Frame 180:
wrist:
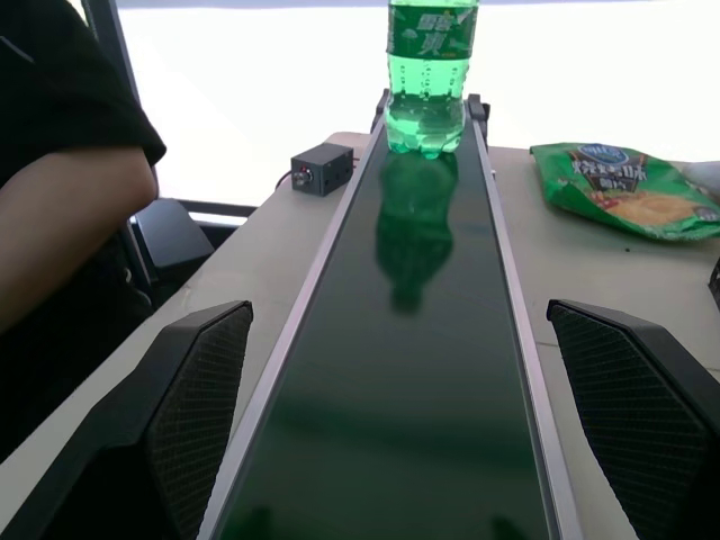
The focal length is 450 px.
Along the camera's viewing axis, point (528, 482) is 0.116 m out.
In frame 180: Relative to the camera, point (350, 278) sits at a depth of 0.189 m.
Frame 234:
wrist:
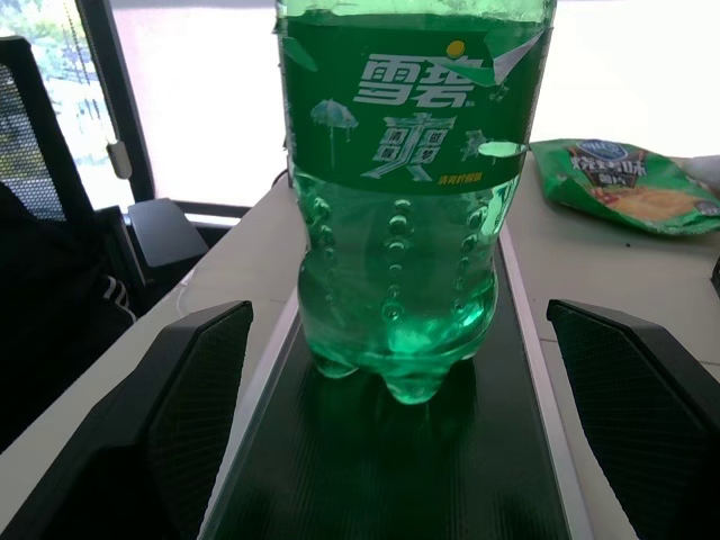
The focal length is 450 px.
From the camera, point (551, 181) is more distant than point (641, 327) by 0.326 m.
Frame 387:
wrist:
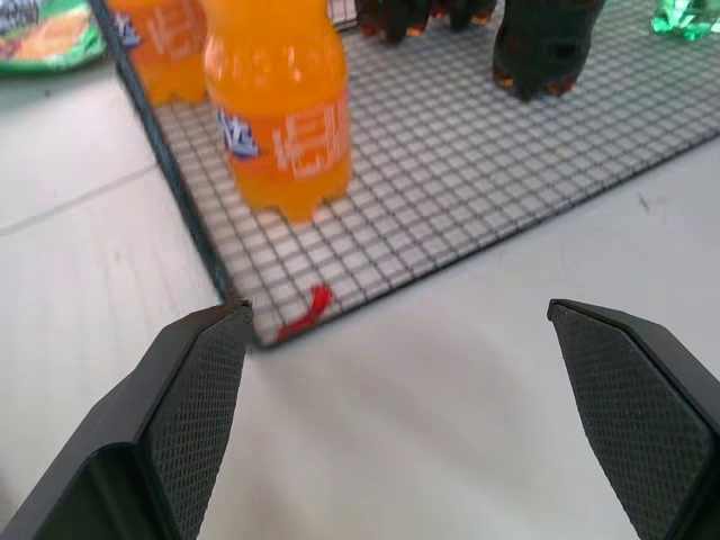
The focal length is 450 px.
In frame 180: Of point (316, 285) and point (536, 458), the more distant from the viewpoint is point (316, 285).
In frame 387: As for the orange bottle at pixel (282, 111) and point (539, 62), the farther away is point (539, 62).
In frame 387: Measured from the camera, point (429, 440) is 0.161 m away.
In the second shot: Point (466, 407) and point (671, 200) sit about 0.347 m from each other.
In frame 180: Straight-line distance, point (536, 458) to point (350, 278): 0.098 m.
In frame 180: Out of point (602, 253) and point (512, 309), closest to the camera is point (512, 309).
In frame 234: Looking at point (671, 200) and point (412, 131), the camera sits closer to point (412, 131).
